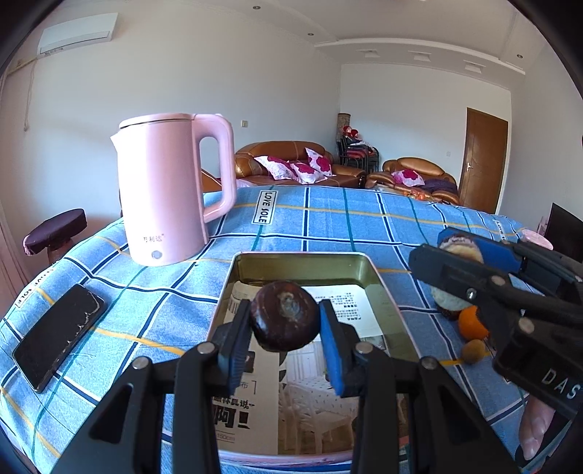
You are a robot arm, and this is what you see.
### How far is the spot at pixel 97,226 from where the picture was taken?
1.51 m.

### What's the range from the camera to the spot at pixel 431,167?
2.99 m.

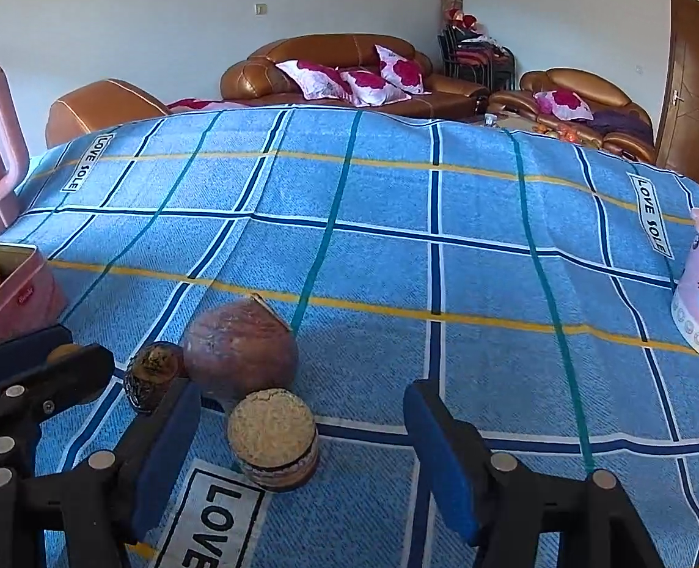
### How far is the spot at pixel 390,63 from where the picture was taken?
2.60 m.

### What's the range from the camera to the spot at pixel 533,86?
2.92 m.

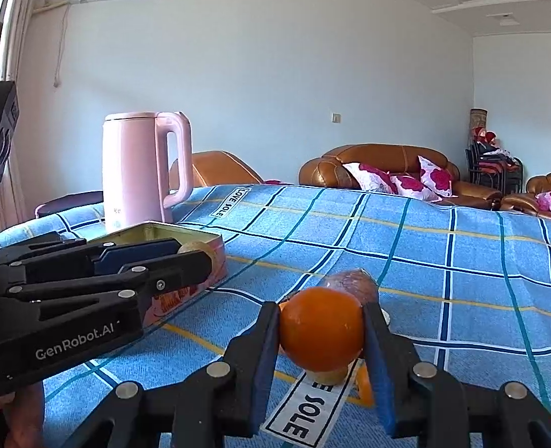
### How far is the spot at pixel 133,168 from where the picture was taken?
0.50 m.

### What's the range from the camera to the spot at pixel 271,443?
0.14 m.

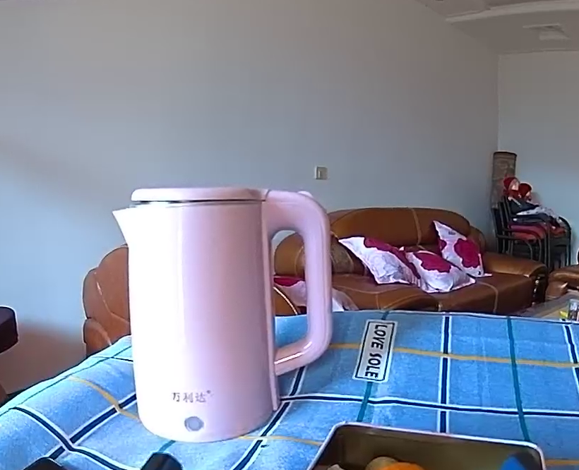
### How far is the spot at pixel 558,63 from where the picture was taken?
3.78 m.

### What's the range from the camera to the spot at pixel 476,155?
4.12 m.

